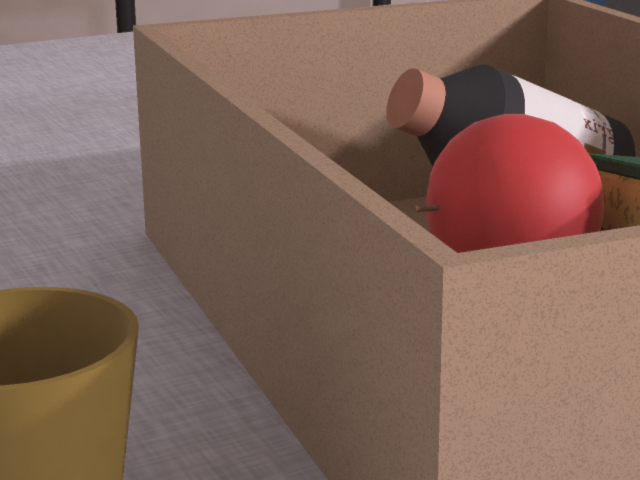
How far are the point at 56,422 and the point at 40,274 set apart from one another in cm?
29.3

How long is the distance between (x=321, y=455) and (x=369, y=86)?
0.312m

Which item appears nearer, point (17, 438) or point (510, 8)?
point (17, 438)

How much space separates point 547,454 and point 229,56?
1.229ft

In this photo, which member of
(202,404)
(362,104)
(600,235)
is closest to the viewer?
(600,235)

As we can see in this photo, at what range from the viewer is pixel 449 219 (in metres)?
0.495

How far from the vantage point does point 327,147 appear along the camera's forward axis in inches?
29.47

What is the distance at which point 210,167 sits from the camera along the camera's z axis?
58.1 cm

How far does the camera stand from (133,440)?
1.681 ft

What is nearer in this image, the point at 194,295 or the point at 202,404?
the point at 202,404

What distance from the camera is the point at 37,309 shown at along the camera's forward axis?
18.02 inches

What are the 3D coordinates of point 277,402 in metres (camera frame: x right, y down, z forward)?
(-0.018, 0.067, 0.531)

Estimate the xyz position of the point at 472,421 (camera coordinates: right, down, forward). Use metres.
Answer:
(0.045, 0.054, 0.381)

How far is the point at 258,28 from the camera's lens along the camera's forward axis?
0.710 metres

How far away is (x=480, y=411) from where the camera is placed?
15.00 inches

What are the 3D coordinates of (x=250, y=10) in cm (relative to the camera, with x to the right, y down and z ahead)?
(-17.3, -57.2, 320.3)

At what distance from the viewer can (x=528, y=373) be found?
383 mm

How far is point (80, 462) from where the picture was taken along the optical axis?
0.409 meters

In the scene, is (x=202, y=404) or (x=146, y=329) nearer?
(x=202, y=404)

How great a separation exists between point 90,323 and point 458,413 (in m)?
0.145

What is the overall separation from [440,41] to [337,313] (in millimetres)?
342

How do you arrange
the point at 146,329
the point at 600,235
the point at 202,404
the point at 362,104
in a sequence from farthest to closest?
1. the point at 362,104
2. the point at 146,329
3. the point at 202,404
4. the point at 600,235

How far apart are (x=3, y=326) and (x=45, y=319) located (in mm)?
15
